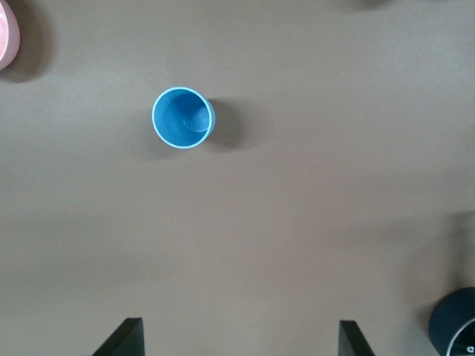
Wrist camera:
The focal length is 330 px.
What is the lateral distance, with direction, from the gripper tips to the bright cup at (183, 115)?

11.9 cm to the left

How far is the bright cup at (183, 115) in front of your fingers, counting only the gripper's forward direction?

38.9 cm

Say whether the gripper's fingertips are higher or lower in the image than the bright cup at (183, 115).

lower

